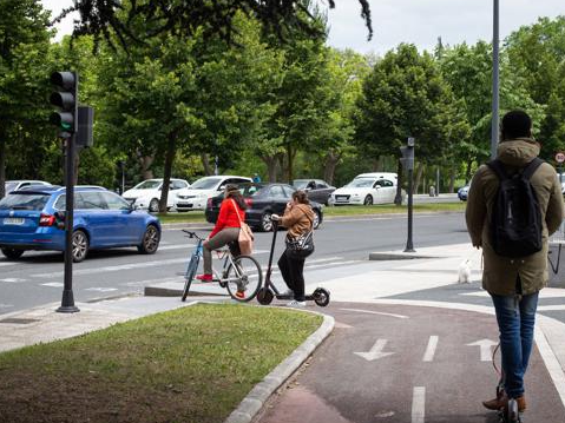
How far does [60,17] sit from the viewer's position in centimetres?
708

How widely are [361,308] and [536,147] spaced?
7.49m

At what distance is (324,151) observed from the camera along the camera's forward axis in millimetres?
52559

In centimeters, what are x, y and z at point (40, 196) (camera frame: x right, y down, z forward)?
(-511, -32, 1997)

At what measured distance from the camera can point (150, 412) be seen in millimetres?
6115

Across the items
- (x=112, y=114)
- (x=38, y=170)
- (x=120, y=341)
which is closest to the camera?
(x=120, y=341)

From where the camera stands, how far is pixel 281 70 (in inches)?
1897

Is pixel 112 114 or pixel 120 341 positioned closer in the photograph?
pixel 120 341

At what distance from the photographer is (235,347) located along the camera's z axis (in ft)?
29.0

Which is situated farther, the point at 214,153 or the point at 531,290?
the point at 214,153

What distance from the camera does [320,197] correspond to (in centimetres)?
5012

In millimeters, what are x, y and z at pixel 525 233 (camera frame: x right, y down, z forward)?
(1458, 134, 5648)

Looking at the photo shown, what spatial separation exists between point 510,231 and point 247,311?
647cm

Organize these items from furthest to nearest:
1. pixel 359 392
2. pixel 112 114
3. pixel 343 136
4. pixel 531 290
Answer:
1. pixel 343 136
2. pixel 112 114
3. pixel 359 392
4. pixel 531 290

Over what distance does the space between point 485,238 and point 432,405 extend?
1533 millimetres

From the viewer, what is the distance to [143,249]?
854 inches

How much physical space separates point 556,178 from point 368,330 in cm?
516

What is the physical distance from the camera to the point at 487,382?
7616 mm

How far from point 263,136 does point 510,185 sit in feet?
118

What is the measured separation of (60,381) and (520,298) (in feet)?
11.3

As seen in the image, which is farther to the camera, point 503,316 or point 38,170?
point 38,170

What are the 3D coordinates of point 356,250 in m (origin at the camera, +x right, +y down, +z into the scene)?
(1.93, 1.01, 24.44)

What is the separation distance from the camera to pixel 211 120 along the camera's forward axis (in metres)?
35.2
